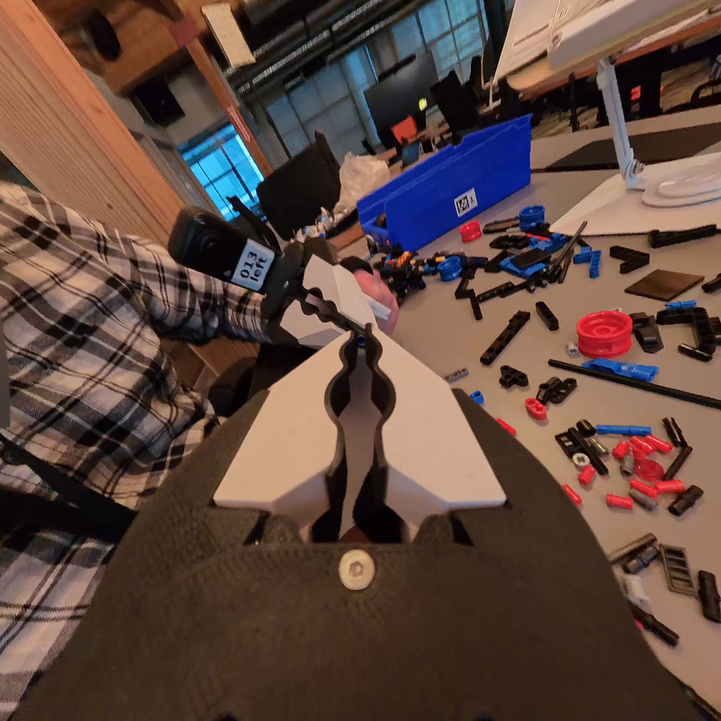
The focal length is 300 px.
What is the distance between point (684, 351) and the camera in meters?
0.19

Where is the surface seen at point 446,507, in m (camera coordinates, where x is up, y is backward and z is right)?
(-0.031, -0.063, 0.018)

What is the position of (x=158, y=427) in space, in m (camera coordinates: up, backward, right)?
(-0.067, -0.300, -0.201)

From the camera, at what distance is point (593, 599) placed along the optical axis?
5.0 cm

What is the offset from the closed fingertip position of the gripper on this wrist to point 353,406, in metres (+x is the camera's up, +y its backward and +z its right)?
(-0.061, -0.151, -0.007)

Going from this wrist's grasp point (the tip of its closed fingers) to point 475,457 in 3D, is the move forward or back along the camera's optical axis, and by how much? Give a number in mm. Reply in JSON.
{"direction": "back", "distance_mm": 79}

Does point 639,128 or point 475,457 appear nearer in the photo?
point 475,457

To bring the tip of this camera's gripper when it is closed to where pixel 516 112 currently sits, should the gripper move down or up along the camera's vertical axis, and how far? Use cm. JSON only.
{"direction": "up", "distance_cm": 77.4}

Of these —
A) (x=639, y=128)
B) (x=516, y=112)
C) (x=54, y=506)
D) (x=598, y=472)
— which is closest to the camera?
(x=598, y=472)

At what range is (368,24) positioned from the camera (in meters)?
4.92

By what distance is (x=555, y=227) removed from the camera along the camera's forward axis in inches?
14.98

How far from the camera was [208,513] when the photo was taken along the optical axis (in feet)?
0.20

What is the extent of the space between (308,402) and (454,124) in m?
3.11

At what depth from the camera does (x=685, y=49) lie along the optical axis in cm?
141.2

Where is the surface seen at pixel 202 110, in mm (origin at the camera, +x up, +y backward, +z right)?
(4037, -4894, -2555)

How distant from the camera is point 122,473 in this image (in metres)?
0.26

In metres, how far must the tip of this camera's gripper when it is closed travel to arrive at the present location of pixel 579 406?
0.15

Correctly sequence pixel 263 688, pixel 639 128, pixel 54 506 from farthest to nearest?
pixel 639 128, pixel 54 506, pixel 263 688

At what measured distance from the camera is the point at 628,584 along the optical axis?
124 millimetres

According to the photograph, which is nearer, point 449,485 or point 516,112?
point 449,485

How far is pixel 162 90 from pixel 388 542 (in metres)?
6.68

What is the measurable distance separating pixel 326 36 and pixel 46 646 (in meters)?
7.12

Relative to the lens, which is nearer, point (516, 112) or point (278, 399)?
point (278, 399)

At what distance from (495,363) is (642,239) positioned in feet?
0.66

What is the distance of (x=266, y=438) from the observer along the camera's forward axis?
7.8 centimetres

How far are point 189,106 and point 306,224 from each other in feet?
18.23

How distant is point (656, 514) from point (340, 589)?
0.17 metres
